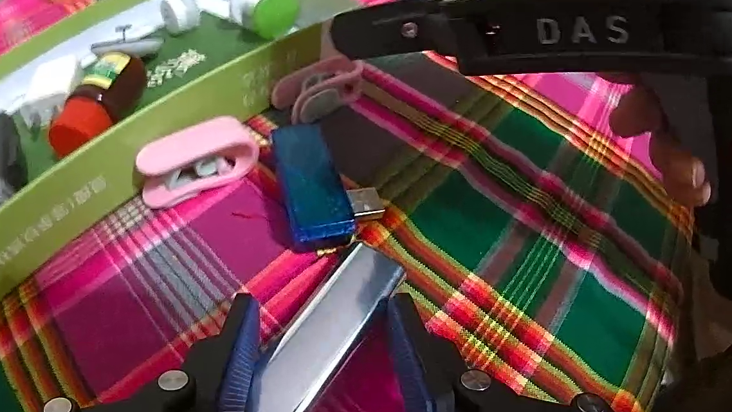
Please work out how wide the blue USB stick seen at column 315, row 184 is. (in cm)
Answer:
2.3cm.
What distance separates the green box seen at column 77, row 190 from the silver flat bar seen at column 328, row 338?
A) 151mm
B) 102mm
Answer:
B
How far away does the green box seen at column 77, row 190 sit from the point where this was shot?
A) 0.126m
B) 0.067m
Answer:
A
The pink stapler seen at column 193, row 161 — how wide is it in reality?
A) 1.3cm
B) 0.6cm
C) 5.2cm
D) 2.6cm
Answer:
D
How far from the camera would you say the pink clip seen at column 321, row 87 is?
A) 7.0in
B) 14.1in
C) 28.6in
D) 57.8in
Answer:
A
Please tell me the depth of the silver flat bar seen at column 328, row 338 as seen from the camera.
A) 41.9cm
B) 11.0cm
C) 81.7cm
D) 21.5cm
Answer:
B
